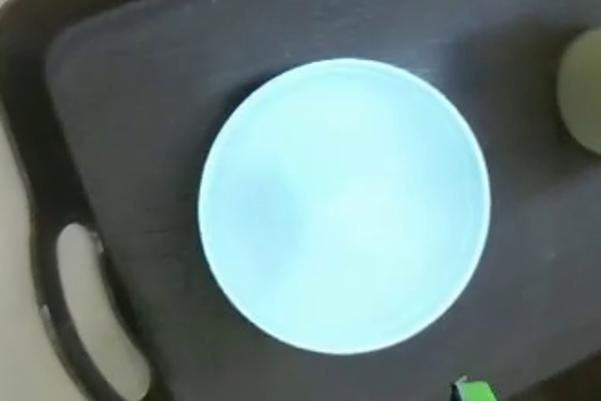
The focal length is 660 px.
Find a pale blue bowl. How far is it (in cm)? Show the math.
Pixel: (346, 186)
Opposite edges: (344, 59), (344, 352)
Span in the image = 352 - 59 = 293 px
Actual span ≈ 11.4 cm
Depth = focal length · actual span / span in the image = 660 · 11.4 / 293 = 25.7 cm
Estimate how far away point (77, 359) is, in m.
0.257
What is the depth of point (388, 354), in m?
0.317
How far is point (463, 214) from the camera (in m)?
0.272
